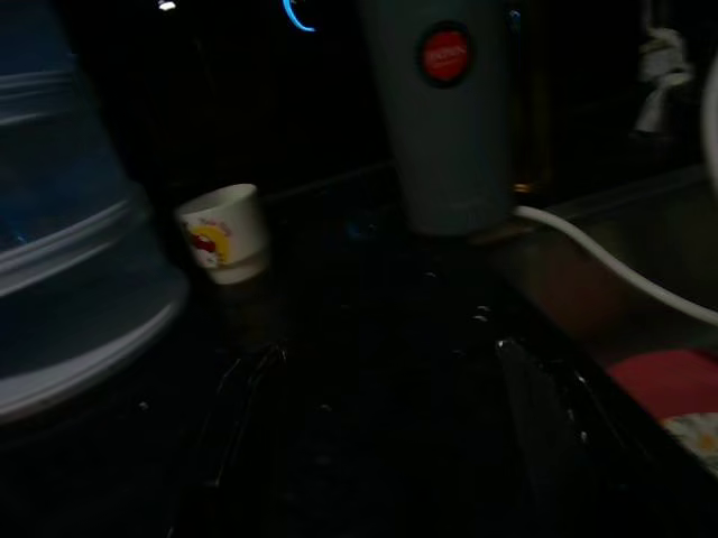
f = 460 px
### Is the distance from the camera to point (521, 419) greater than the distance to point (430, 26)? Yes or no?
no

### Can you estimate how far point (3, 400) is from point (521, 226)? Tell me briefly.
Looks like 18.9 inches.

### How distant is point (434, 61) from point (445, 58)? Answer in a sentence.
I get 0.4 inches.

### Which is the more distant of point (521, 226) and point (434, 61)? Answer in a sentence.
That's point (521, 226).

